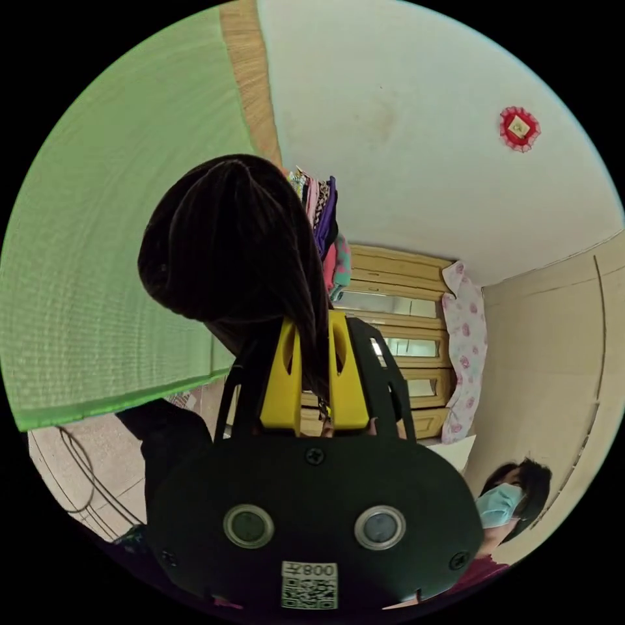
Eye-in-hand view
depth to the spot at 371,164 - 96.5cm
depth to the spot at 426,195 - 112.9cm
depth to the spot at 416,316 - 215.3cm
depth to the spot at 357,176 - 110.6cm
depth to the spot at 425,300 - 213.4cm
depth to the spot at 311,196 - 93.4cm
